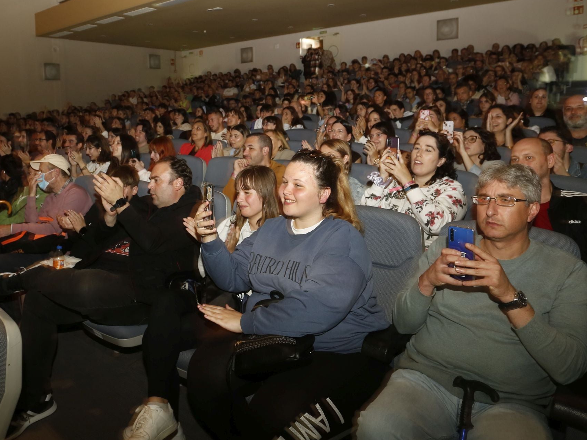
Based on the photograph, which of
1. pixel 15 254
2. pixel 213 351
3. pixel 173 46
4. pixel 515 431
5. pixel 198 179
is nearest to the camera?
pixel 515 431

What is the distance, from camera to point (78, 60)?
14065mm

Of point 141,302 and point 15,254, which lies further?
point 15,254

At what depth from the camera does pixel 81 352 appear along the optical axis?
103 inches

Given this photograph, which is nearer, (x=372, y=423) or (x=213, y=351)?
(x=372, y=423)

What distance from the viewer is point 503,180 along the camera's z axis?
4.87ft

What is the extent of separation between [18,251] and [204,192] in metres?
1.68

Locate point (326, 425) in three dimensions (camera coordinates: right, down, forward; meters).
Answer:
(0.09, 0.60, 1.38)

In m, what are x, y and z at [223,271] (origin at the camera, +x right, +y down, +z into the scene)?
(-0.27, 0.20, 1.79)

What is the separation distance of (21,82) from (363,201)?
13.3 metres

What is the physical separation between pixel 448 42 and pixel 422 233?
10.0 metres

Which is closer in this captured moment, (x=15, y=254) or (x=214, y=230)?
(x=214, y=230)

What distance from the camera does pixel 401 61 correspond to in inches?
416

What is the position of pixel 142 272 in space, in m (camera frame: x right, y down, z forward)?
(-0.67, 0.23, 2.09)

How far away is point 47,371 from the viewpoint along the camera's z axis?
2033 mm

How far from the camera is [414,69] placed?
31.1 ft

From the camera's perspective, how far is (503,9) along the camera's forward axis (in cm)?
968

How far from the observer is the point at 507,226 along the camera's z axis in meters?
1.44

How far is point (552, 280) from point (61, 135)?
870cm

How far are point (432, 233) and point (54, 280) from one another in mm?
1714

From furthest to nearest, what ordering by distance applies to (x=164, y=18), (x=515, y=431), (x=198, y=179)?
(x=164, y=18)
(x=198, y=179)
(x=515, y=431)

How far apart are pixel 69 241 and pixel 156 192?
0.75 m

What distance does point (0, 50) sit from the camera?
12.3 meters
